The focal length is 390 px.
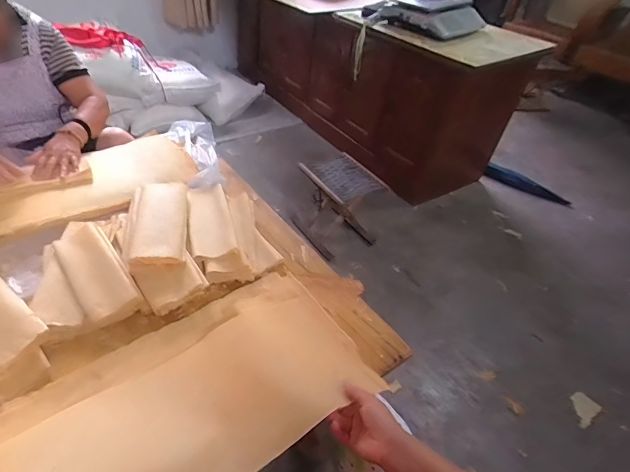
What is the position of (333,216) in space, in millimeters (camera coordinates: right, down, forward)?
(72, -90, 1765)

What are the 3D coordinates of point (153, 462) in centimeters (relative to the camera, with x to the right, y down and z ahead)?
(-24.1, 33.7, 54.7)

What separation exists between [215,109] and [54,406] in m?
2.238

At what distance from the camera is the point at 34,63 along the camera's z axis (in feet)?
3.627

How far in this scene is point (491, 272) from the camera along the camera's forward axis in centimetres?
177.2

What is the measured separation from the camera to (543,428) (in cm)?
124.5

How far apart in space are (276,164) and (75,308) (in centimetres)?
163.0

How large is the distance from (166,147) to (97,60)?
120.9 cm

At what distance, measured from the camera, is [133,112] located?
6.859 ft

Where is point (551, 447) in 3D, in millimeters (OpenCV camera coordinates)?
(676, 616, 1210)

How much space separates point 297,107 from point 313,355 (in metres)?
2.232

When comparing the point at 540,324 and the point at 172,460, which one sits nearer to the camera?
the point at 172,460

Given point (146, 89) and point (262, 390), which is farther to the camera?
point (146, 89)

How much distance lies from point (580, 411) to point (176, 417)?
4.143ft

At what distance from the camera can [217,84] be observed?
2.441 meters

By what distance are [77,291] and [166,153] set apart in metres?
0.521

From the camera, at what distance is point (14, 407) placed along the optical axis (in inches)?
23.08

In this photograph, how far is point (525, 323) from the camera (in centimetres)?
152.1

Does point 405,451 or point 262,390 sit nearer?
point 405,451

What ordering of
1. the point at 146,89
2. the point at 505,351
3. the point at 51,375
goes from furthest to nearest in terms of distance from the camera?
the point at 146,89 > the point at 505,351 > the point at 51,375

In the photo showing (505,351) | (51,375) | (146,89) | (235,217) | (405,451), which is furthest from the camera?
(146,89)

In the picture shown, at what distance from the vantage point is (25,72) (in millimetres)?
1098

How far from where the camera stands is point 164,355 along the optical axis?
686 millimetres
